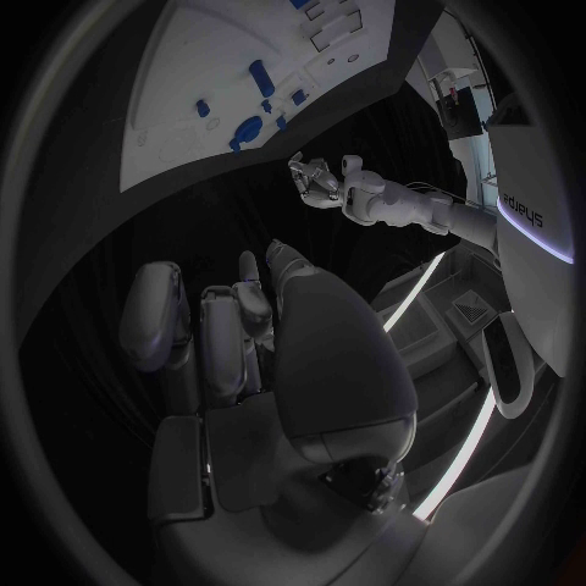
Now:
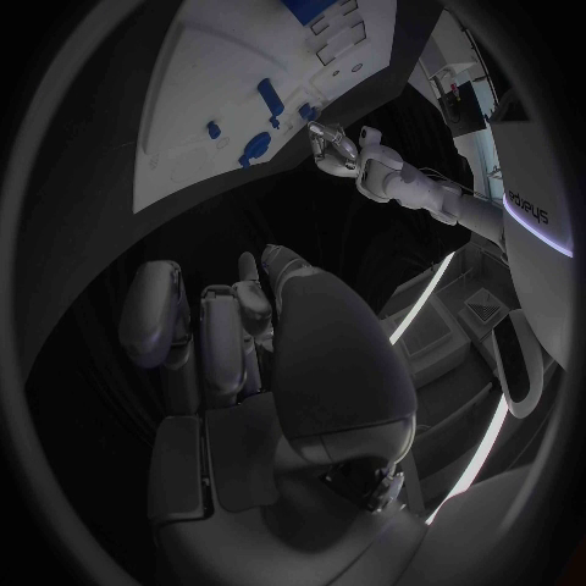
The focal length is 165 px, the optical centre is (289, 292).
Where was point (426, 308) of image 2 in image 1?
[414, 306]
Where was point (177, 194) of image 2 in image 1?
[165, 175]
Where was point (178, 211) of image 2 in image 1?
[166, 193]
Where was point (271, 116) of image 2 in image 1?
[263, 100]
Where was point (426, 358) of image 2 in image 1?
[413, 355]
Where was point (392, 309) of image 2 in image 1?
[380, 305]
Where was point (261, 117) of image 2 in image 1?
[253, 100]
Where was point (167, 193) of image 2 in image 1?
[155, 173]
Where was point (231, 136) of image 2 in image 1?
[221, 117]
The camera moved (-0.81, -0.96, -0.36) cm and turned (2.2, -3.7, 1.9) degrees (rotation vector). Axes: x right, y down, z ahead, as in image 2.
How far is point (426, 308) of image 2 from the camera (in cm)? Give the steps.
In image 1: (414, 306)
Lens distortion: too large to triangulate
Estimated depth ≈ 203.2 cm
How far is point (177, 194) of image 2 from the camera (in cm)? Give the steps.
In image 1: (165, 175)
Lens distortion: too large to triangulate
Estimated depth ≈ 24.5 cm
